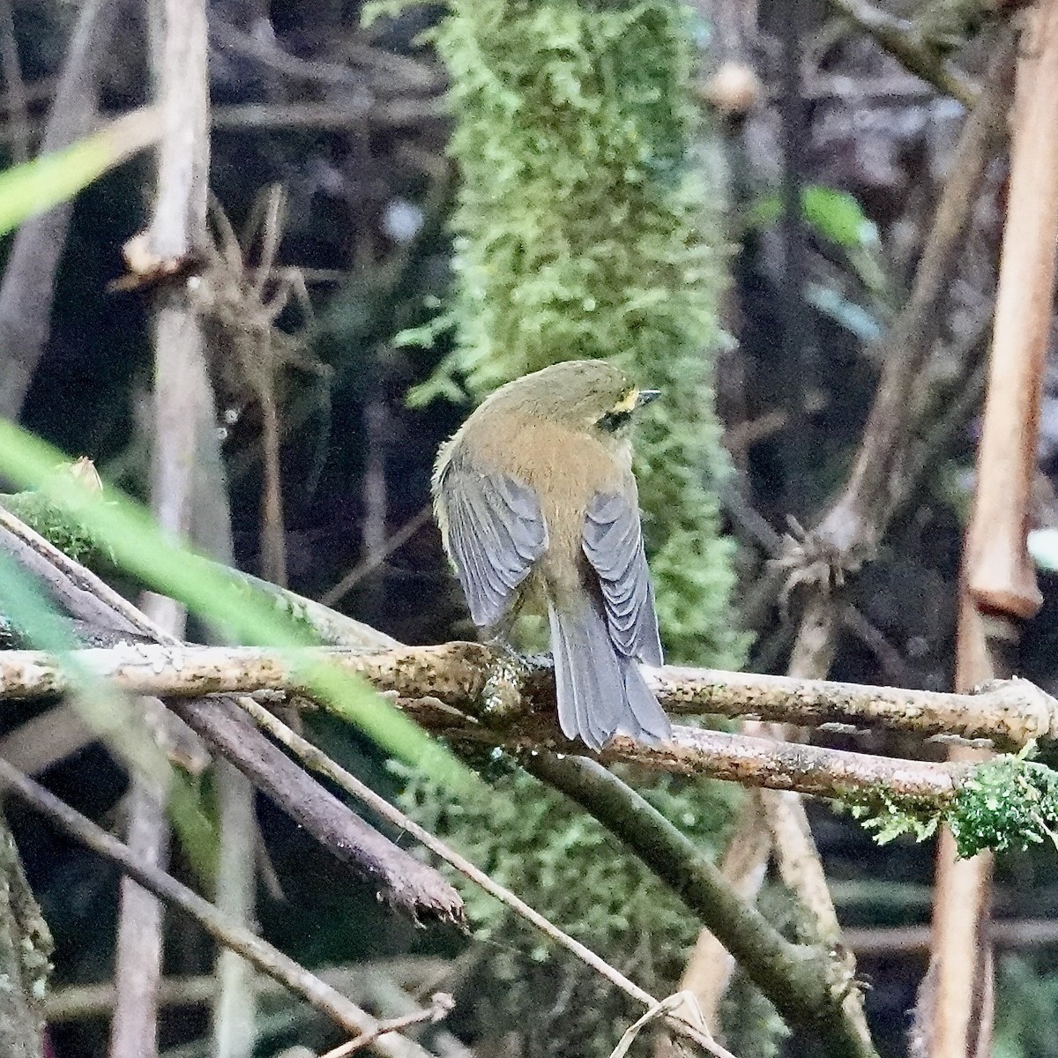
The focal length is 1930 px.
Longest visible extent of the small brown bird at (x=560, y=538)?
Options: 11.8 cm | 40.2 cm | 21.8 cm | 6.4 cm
11.8 cm
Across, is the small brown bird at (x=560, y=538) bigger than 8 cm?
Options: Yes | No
No
